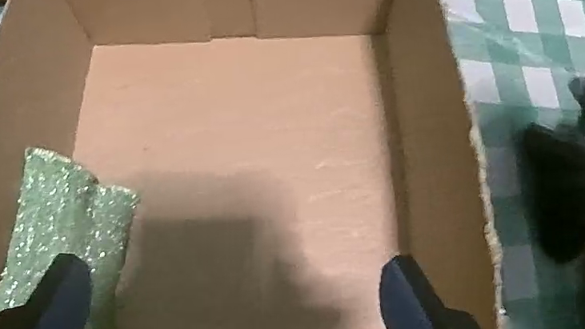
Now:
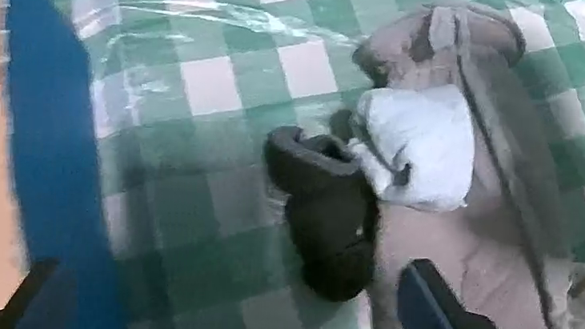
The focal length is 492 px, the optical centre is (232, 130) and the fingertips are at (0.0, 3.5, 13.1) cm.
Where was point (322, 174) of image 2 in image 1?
[583, 153]
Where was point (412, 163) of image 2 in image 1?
out of view
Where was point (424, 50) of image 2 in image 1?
out of view
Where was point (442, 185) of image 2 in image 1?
out of view
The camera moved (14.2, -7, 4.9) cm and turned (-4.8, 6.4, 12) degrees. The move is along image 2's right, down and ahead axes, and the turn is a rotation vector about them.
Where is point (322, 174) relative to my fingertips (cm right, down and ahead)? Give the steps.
In image 1: (583, 153)
Lens distortion: too large to triangulate
Estimated depth ≈ 22.6 cm
Right of the camera = (x - centre x) * depth / focal length = (322 - 232) * 22.6 / 492 = 4.1 cm
Down from the camera = (y - centre y) * depth / focal length = (174 - 130) * 22.6 / 492 = 2.0 cm
Offset = (right, down, depth) - fingertips = (4.1, 2.0, 22.6) - (0.0, 3.5, 13.1) = (4.1, -1.5, 9.5) cm
Is that point where the fingertips would close? no
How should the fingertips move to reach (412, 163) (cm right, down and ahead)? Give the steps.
In image 1: out of view, so can't triangulate
Estimated depth ≈ 19.0 cm
Right of the camera ≈ 7.3 cm
Down from the camera ≈ 1.3 cm
Offset = (right, down, depth) - fingertips = (7.3, 1.3, 19.0) - (0.0, 3.5, 13.1) = (7.3, -2.2, 5.9) cm
Is that point where the fingertips would close? no
